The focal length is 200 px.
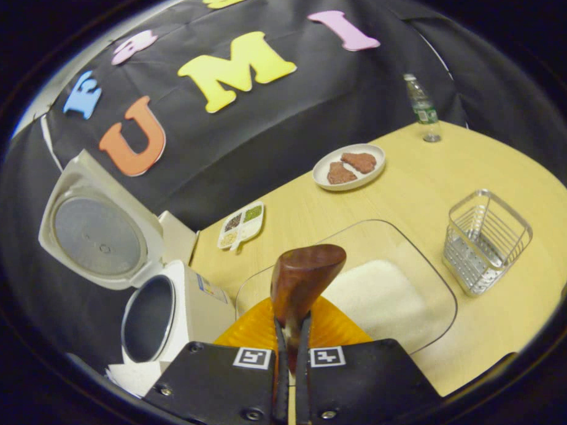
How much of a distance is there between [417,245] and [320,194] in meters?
0.29

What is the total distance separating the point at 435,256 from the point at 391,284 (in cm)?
8.2

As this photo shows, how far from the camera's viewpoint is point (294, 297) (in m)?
0.09

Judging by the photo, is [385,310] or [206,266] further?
[206,266]

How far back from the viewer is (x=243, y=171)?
67.1 cm

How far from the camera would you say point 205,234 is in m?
0.66

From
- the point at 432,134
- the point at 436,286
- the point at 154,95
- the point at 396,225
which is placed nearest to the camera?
the point at 436,286

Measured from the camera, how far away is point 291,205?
52.4 centimetres

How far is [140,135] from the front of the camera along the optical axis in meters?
0.54

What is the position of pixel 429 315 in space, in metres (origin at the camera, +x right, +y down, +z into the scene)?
(0.175, 0.141, 0.157)

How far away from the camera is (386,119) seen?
593 mm

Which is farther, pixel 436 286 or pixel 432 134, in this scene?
pixel 432 134

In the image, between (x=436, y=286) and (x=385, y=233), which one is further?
(x=385, y=233)

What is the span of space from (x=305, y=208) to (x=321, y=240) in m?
0.13

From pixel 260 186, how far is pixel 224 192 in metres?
0.13

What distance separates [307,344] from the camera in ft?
0.24

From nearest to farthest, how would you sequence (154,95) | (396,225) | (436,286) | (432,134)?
(436,286)
(396,225)
(432,134)
(154,95)

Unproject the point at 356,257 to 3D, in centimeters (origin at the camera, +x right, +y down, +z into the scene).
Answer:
(11.8, 8.3, 29.6)

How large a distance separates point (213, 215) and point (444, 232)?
728 millimetres

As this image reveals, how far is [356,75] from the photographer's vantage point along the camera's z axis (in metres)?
0.50

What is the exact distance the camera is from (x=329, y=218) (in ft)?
1.34

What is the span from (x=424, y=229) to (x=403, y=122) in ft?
1.98

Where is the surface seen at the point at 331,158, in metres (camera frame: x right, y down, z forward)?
(0.144, -0.186, 0.565)
